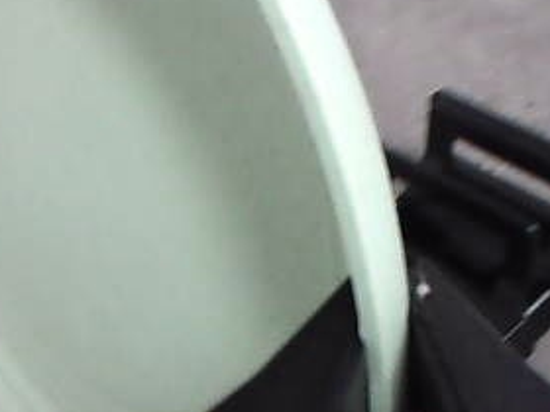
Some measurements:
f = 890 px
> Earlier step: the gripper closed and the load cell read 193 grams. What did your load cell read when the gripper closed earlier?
The load cell read 193 grams.
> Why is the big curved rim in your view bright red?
It isn't red; it's pale green.
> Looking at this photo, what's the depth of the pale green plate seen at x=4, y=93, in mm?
approx. 185 mm
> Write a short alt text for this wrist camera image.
Blurry close-up of a pale green, round-rimmed dish beside black gripper parts.
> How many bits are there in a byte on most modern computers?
Eight bits
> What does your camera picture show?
It shows a pale, smooth dish-like object with a curved rim filling much of the view, with black mechanical parts next to it and a dull greyish surface behind.
